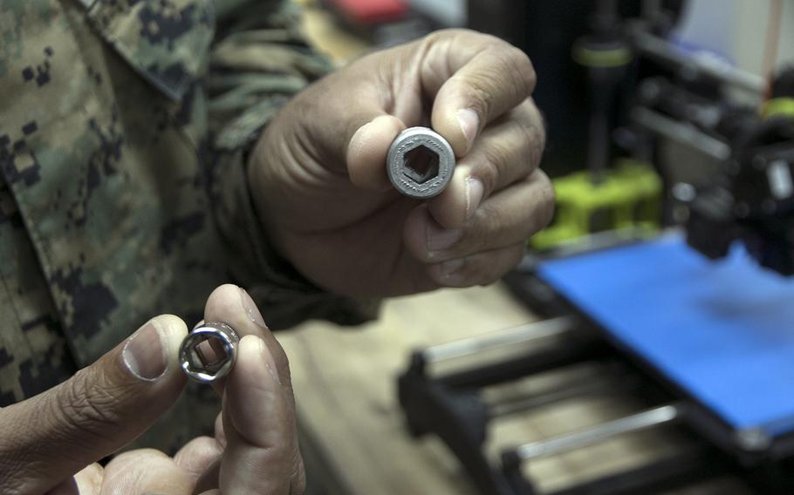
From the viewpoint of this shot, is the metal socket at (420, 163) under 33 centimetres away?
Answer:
no
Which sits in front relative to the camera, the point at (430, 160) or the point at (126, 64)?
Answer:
the point at (430, 160)
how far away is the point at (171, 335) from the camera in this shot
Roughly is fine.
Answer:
41 centimetres
